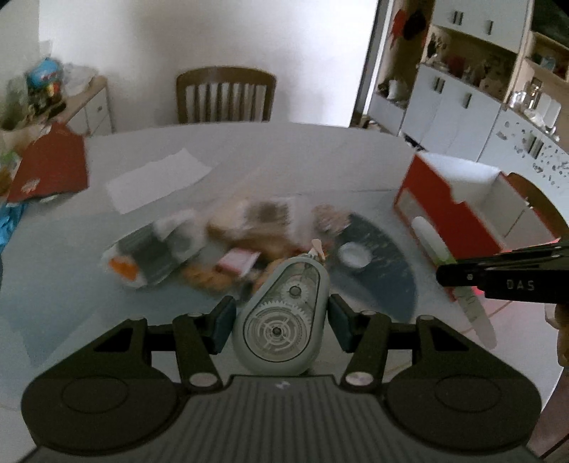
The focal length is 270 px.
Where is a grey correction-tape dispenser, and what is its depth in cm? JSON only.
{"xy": [281, 317], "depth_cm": 14.3}
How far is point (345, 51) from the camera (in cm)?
111.1
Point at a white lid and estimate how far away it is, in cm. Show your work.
Position in the image: (354, 255)
Edges: (341, 245), (366, 265)
Size in the image = √((366 − 341)² + (265 − 245)²) = 32 px
Actual size ≈ 4.1 cm
Depth = focal length × actual size / size in the image = 270 × 4.1 / 32 = 34.6 cm
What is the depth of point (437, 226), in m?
0.334
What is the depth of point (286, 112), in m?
1.306
